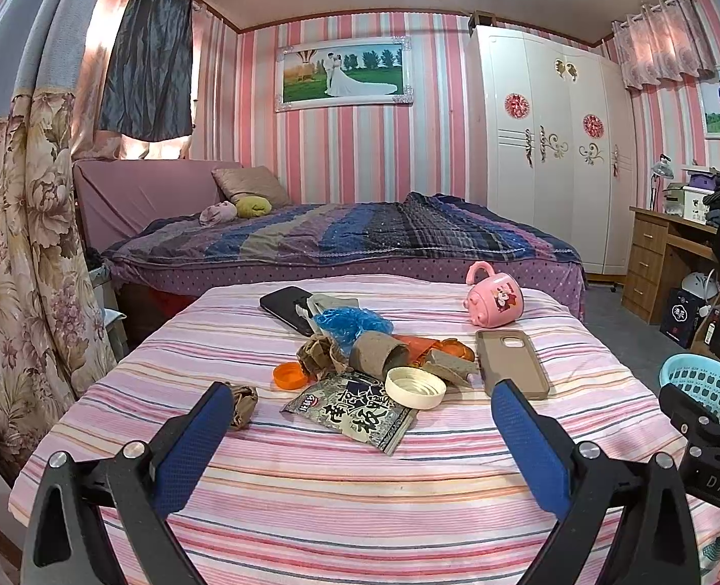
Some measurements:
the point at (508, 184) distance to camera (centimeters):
209.8
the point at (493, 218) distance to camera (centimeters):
164.4
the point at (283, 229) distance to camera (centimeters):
124.8
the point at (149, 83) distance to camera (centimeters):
127.8
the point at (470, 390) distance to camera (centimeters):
30.8
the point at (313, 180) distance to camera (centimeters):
286.2
